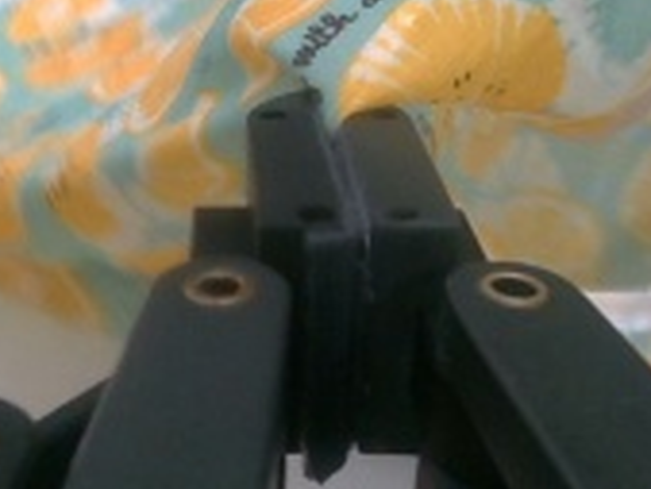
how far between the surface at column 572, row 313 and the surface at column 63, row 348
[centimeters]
Estimated: 27.1 cm.
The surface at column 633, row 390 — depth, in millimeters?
The camera is 68 mm from the surface at column 633, row 390.
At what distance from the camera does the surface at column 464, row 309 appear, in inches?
It's about 3.1 in away.
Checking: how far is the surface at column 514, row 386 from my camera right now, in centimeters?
Estimated at 6.8 cm.
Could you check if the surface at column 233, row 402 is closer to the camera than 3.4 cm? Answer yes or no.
No
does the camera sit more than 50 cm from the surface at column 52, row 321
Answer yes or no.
No
